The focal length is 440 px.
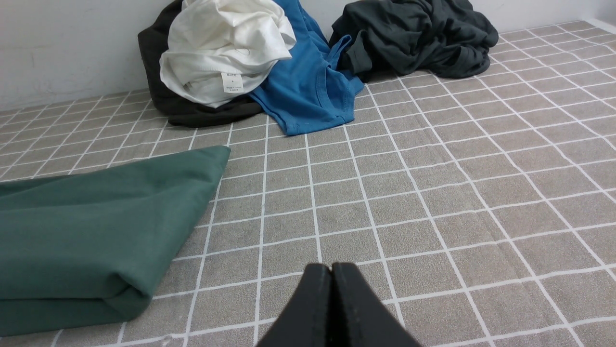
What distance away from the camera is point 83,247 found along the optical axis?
1.043ft

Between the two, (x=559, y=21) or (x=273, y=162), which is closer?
(x=273, y=162)

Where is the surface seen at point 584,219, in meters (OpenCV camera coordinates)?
(0.213, 0.030, 0.349)

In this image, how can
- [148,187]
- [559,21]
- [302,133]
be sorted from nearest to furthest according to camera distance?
[148,187]
[302,133]
[559,21]

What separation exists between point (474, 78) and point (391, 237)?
0.337 m

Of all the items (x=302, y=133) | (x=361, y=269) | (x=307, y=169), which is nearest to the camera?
(x=361, y=269)

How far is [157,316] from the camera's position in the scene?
32.8 centimetres

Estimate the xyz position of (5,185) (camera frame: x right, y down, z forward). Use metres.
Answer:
(-0.370, 0.005, 0.520)

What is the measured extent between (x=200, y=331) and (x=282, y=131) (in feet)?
0.967

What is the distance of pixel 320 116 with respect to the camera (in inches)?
21.79

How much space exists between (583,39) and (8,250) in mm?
764

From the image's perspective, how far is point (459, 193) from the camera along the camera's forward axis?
397 millimetres

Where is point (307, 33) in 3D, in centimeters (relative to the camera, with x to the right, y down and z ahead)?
(-1.5, -21.9, 64.8)

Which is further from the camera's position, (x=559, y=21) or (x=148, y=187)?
(x=559, y=21)

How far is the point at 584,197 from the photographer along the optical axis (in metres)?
0.370

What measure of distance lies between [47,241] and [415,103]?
429 mm

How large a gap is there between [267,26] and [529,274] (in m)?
0.440

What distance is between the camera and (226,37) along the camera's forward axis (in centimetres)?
58.7

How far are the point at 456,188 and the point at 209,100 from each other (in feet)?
1.141

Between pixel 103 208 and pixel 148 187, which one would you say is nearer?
pixel 103 208

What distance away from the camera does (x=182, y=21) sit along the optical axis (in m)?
0.600

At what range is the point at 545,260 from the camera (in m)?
0.321

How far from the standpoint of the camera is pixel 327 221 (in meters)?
0.392
